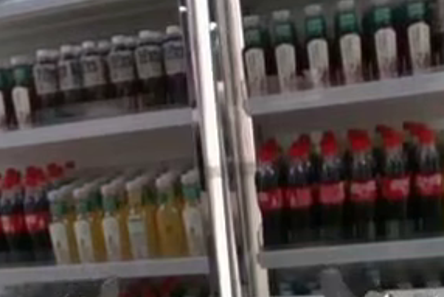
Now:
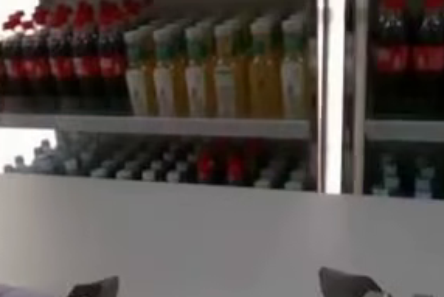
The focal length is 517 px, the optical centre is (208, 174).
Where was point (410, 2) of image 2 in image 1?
[282, 155]
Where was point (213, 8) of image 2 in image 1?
[124, 168]
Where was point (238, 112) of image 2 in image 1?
[150, 254]
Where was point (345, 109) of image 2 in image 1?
[236, 246]
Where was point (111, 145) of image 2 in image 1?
out of view
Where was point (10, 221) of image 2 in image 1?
out of view
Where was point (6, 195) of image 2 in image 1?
out of view
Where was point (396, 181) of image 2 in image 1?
out of view
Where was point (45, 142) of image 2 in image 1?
out of view
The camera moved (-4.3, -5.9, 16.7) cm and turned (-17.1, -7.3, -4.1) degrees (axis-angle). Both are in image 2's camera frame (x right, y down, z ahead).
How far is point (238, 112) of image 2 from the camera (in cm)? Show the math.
Match in image 1: (150, 254)
Lens distortion: small
Without the rotation = (150, 254) rotated by (17.1, 7.3, 4.1) degrees = (217, 96)
Shift in x = 217 - 238 = -21 px
Pixels from centre = 217 - 208 = 9 px
Depth = (focal length * move right - pixels from centre * move ahead) / shift = (517 * (-4.3) - 9 * 16.7) / (-21) = (-2223.1 - 150.3) / (-21) = -2373.4 / (-21) = 113.0 cm
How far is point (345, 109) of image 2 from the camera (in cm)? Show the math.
Match in image 1: (236, 246)
Lens distortion: small
Without the rotation = (236, 246) rotated by (17.1, 7.3, 4.1) degrees = (304, 95)
Shift in x = 304 - 345 = -41 px
Pixels from centre = 304 - 208 = 96 px
Depth = (focal length * move right - pixels from centre * move ahead) / shift = (517 * (-4.3) - 96 * 16.7) / (-41) = (-2223.1 - 1603.2) / (-41) = -3826.3 / (-41) = 93.3 cm
